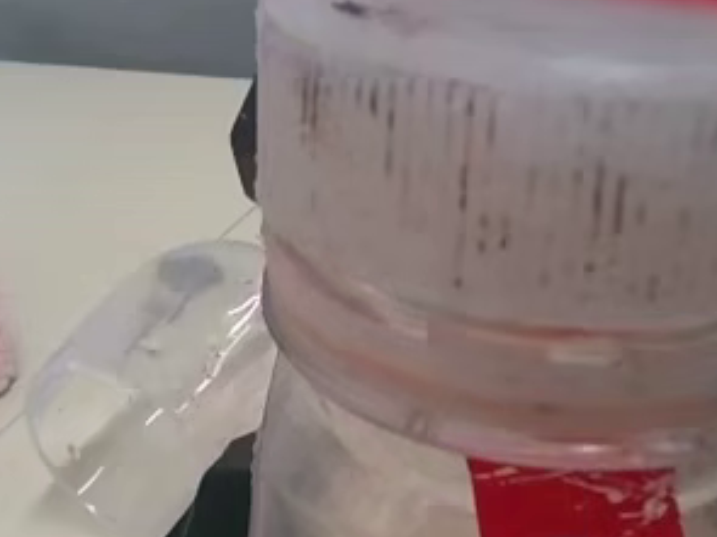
- pixel (69, 445) camera depth: 11.6 inches
- 3D dist pixel (69, 445) to pixel (657, 489): 10.3 inches
- foreground pick, pixel (30, 331) vs pixel (618, 183): Pixel (618, 183)
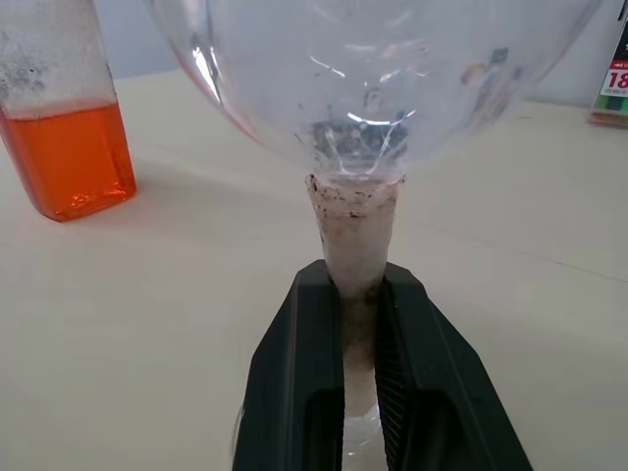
- pixel (49, 157) camera depth: 8.7 inches
- 3D dist pixel (356, 364) to pixel (49, 157): 8.7 inches
- foreground pick, pixel (109, 133) vs pixel (356, 364): Pixel (356, 364)
